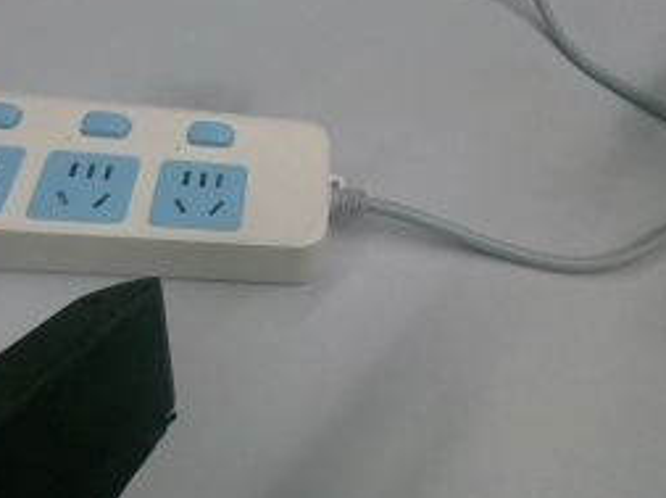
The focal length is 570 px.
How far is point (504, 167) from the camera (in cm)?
30.7
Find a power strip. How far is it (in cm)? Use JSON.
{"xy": [17, 183], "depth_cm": 21.2}
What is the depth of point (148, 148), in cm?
23.3
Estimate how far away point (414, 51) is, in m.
0.350
